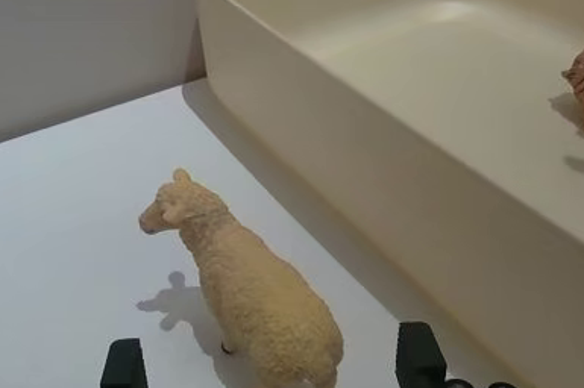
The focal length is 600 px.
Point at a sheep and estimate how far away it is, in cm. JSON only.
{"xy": [260, 314], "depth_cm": 19.3}
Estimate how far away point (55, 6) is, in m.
0.308
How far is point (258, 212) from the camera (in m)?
0.301
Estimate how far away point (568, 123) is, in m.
0.343
